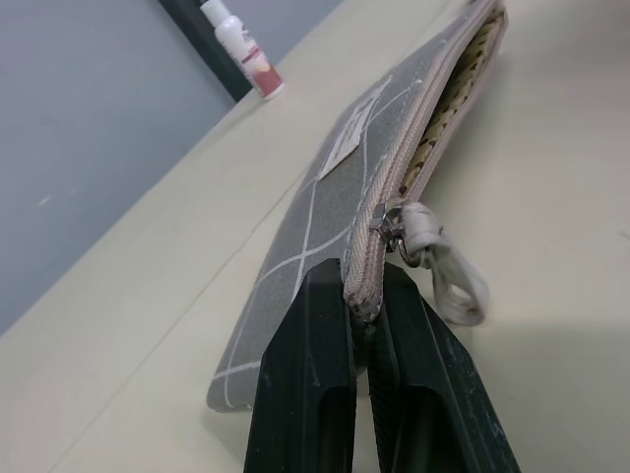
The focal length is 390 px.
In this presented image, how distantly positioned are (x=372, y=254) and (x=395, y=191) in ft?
0.065

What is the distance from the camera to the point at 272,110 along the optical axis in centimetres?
50.7

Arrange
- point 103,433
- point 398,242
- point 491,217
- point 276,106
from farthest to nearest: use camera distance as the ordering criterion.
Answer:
point 276,106
point 103,433
point 491,217
point 398,242

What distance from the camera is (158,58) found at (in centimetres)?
78.1

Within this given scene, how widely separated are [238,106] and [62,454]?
0.557 m

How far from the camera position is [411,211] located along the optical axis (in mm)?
81

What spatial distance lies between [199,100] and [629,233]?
0.861 meters

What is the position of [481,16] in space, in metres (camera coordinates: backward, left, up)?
(-0.156, -0.068, 0.091)

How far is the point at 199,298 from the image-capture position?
268mm

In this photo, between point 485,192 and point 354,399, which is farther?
point 485,192

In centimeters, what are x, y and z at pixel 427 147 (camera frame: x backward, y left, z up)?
(-11.4, -3.3, 2.7)

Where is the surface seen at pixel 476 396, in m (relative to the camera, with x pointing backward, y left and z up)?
(-0.060, -0.025, -0.025)

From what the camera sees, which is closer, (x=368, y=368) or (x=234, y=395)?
(x=368, y=368)

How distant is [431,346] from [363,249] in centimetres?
2.3

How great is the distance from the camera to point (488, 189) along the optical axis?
165mm

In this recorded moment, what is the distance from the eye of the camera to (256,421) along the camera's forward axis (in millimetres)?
60

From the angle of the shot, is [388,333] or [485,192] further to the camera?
[485,192]

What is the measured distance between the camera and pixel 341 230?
13.0cm

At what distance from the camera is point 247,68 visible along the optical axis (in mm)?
525

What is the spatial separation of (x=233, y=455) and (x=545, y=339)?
0.120 meters

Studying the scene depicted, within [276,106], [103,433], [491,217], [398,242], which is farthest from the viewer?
[276,106]

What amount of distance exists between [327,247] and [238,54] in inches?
18.38

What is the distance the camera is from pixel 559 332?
0.110 meters
